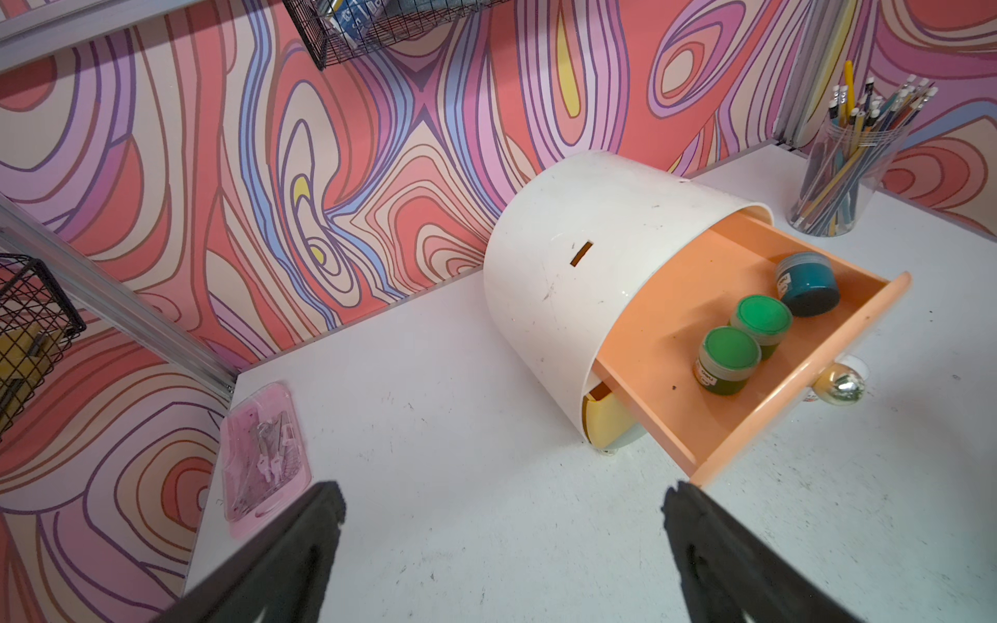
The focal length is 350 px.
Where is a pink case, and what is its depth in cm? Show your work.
Location: (265, 461)
Endpoints: (222, 468), (304, 449)
Size in pixels = √((304 − 222)² + (468 − 449)²) = 84 px
Real size ≈ 11.7 cm
Distance = focal length × real size / size in pixels = 350 × 11.7 / 84 = 48.7 cm
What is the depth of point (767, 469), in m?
0.358
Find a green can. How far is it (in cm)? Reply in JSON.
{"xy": [728, 357], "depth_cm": 22.8}
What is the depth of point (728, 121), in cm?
68.0
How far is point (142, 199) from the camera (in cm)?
46.1
